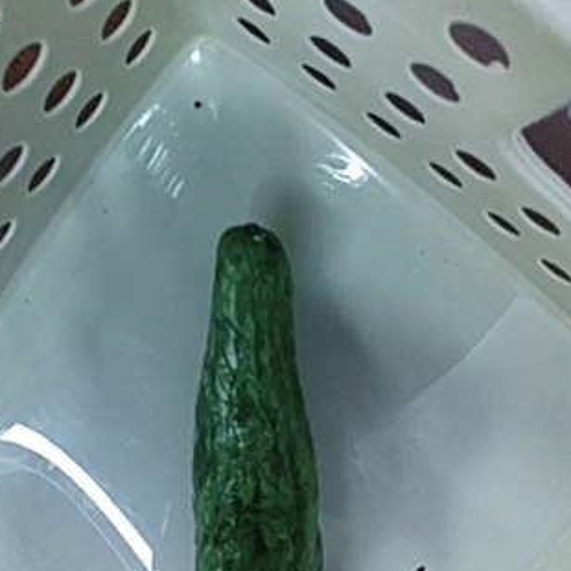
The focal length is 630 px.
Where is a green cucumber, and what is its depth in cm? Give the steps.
Pixel: (258, 536)
Edge pixels: (193, 478), (317, 476)
Size in the image = sqrt((317 - 193)^2 + (478 - 476)^2) = 124 px
True size: about 2.4 cm
Depth = focal length * true size / size in the image = 630 * 2.4 / 124 = 12.2 cm
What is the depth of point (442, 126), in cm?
9.1
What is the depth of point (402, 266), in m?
0.133
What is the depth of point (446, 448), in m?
0.137
